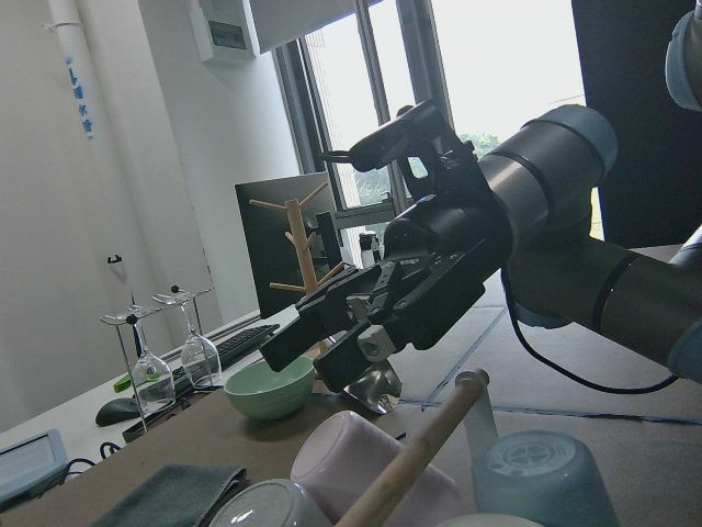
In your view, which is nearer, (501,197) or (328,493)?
(328,493)

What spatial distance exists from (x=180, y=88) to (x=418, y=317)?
8.371ft

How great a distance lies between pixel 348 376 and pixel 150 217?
255.3cm

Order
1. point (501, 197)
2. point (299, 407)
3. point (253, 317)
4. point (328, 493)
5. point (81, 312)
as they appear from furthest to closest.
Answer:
point (81, 312)
point (253, 317)
point (299, 407)
point (501, 197)
point (328, 493)

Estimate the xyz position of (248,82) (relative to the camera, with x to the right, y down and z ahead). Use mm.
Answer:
(-592, -1055, 2934)

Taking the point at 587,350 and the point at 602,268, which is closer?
the point at 602,268

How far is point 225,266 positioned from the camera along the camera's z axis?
266.5 cm

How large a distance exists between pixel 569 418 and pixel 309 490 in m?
0.395

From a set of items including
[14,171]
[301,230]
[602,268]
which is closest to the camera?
[602,268]

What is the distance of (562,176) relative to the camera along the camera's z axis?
0.367m

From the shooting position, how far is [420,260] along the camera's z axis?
1.040 ft

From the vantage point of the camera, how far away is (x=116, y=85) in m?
2.480

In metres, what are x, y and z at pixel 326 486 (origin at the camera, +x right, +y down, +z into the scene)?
(-0.013, 0.117, 0.270)

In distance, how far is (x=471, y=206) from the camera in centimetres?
34.2

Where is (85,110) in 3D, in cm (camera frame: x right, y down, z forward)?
(-127.3, -74.6, 243.3)

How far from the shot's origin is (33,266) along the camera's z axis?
2.542 meters

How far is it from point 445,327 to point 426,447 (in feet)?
0.241

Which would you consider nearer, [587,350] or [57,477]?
[587,350]

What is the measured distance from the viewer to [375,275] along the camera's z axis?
34.0 cm

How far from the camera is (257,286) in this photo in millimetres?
1179

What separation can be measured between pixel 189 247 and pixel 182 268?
0.424 ft

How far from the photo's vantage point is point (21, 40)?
8.291 feet

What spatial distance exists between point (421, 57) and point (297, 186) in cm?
175.4
